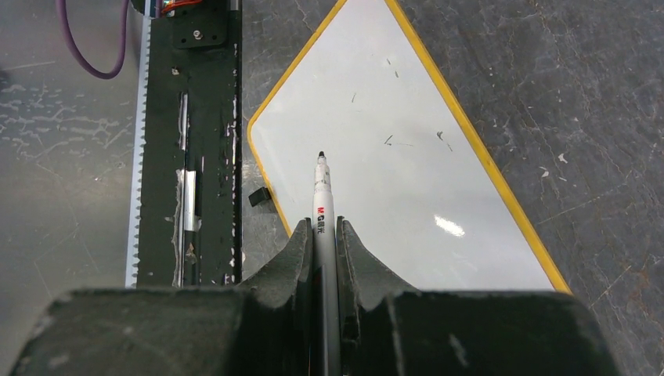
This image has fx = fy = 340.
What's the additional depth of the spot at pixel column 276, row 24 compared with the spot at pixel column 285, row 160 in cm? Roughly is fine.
about 9 centimetres
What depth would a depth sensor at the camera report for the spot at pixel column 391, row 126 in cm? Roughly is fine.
about 25 centimetres
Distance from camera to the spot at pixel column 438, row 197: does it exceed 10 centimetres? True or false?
true
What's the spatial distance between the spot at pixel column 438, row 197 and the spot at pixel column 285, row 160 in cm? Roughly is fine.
about 16 centimetres
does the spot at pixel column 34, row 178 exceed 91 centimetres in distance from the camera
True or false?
false
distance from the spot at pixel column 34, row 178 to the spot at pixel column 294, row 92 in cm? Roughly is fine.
about 36 centimetres
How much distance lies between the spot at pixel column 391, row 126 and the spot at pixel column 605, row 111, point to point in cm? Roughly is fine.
about 28 centimetres
